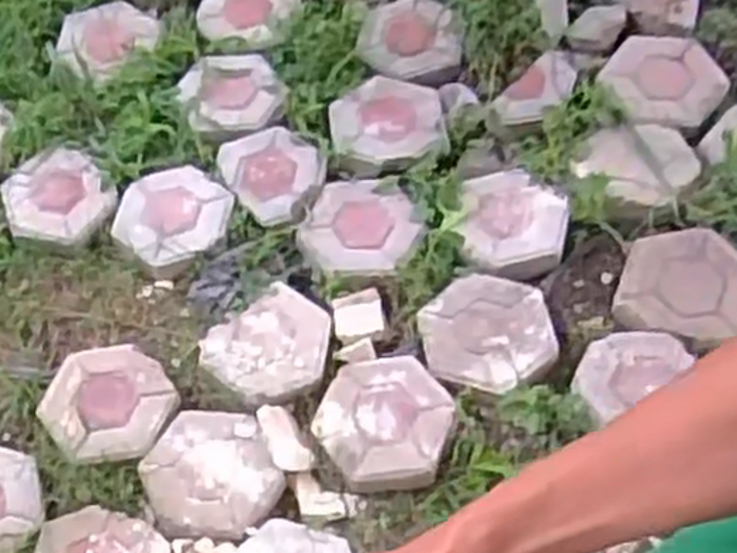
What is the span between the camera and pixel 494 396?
5.212 ft

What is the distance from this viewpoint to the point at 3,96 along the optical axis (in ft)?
6.178

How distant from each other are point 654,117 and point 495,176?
0.296 m

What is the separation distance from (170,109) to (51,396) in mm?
600

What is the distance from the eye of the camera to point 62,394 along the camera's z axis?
1571mm

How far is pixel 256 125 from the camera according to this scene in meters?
1.885

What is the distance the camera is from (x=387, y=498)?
1.529m

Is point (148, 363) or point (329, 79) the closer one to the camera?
point (148, 363)

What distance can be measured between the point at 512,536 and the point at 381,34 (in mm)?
1535

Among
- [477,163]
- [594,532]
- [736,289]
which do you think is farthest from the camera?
[477,163]

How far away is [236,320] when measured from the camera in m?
1.664

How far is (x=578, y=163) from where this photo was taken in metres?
1.770

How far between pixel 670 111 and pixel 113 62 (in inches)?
39.06

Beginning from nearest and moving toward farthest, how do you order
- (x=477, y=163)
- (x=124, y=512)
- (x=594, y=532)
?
(x=594, y=532)
(x=124, y=512)
(x=477, y=163)

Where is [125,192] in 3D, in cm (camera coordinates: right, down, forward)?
(-41.8, -14.5, 177.6)

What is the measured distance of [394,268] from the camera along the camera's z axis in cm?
170.9

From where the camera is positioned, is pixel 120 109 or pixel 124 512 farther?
pixel 120 109

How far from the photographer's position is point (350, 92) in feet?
6.263

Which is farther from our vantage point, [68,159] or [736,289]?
[68,159]

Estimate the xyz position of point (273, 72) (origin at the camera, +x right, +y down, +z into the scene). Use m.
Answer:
(-0.176, -0.373, 1.928)

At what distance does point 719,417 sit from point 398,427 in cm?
107.8

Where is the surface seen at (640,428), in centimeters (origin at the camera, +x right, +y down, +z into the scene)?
(13.2, 7.5, 52.4)

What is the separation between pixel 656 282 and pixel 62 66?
1.108 metres
